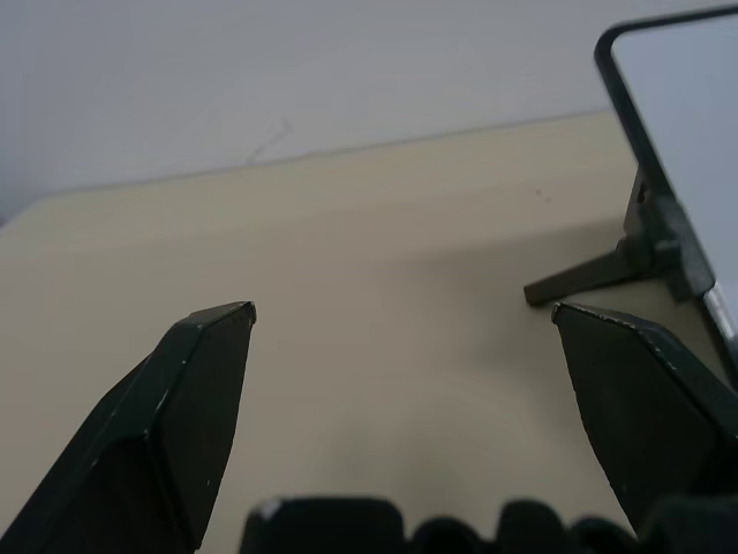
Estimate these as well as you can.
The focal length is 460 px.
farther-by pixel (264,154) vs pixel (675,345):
42.6 centimeters
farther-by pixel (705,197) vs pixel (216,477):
6.6 centimeters
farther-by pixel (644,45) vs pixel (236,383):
7.1 centimeters
